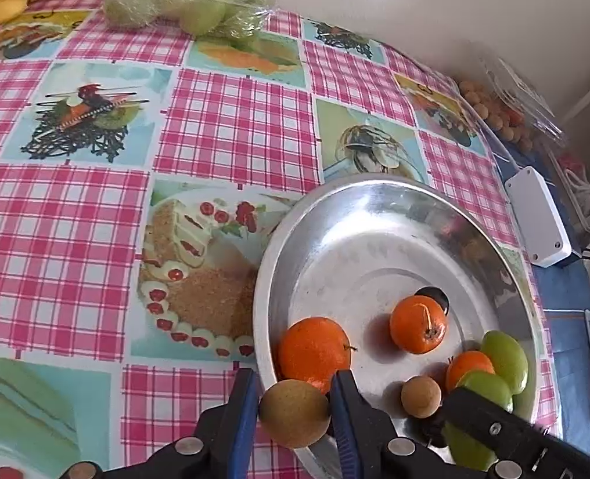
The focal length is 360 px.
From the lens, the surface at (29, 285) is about 160mm away.
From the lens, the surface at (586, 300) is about 372mm away.
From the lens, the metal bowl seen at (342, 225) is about 245mm away.
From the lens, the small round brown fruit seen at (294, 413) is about 111mm away.
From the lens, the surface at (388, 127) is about 343mm away.
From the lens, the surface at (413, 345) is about 203mm away.
